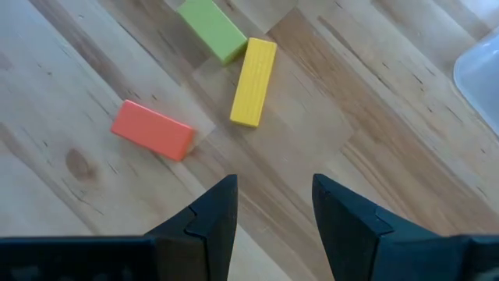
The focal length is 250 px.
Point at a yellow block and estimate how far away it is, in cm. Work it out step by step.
Location: (260, 51)
Opposite edges: (243, 124), (263, 40)
Size in the image = sqrt((263 - 243)^2 + (124 - 40)^2) = 86 px
True size ≈ 7.4 cm
Depth = focal length * true size / size in the image = 250 * 7.4 / 86 = 21.5 cm
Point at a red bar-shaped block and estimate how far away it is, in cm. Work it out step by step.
Location: (141, 125)
Opposite edges: (117, 115), (189, 146)
Size in the image = sqrt((189 - 117)^2 + (146 - 115)^2) = 78 px
True size ≈ 6.4 cm
Depth = focal length * true size / size in the image = 250 * 6.4 / 78 = 20.5 cm
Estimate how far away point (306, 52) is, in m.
0.228
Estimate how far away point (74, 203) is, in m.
0.215
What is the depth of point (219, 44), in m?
0.213
